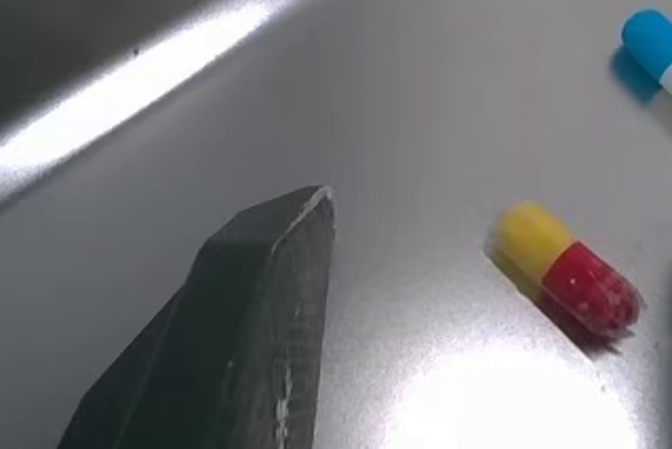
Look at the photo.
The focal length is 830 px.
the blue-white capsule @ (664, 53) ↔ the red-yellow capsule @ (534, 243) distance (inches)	1.4
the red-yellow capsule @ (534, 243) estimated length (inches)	0.8
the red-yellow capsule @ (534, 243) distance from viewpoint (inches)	3.9
